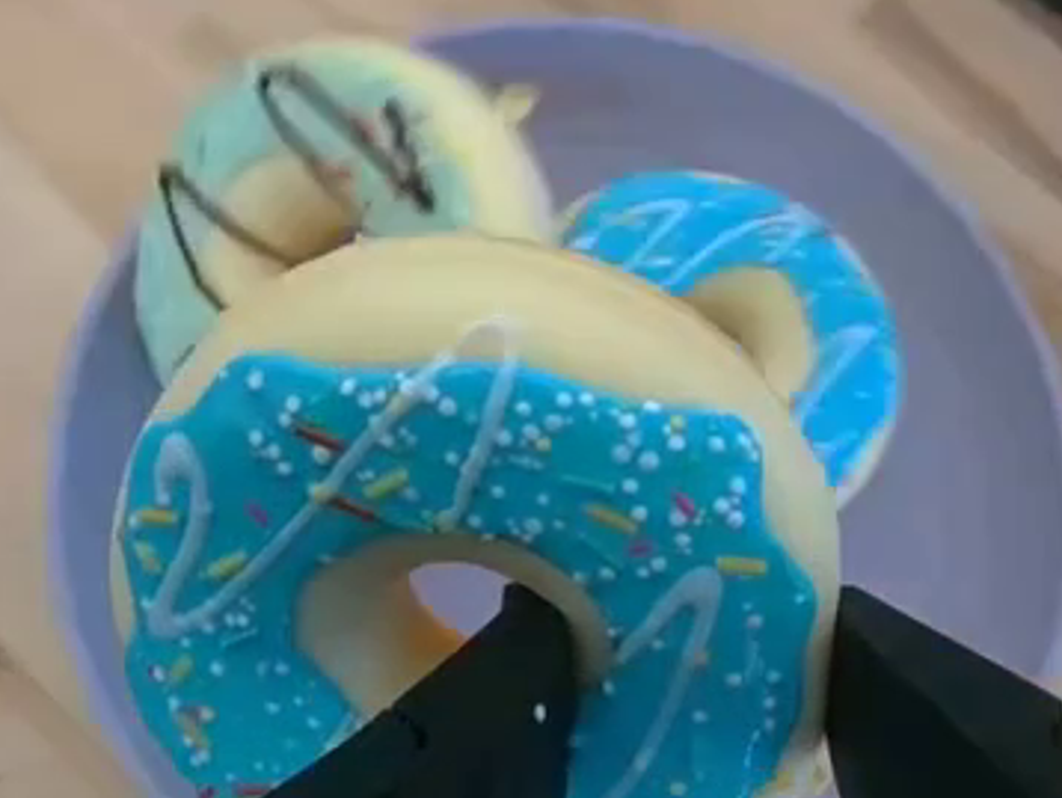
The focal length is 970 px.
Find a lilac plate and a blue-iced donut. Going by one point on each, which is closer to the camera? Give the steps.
Lilac plate: pixel (663, 99), depth ~ 22.4 cm
Blue-iced donut: pixel (458, 401), depth ~ 8.6 cm
Comparison: 8.6 < 22.4
Closer to the camera: blue-iced donut
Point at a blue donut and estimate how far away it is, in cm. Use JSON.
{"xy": [680, 226], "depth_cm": 19.0}
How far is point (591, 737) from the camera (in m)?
0.10
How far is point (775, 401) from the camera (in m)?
0.10
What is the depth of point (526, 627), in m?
0.09
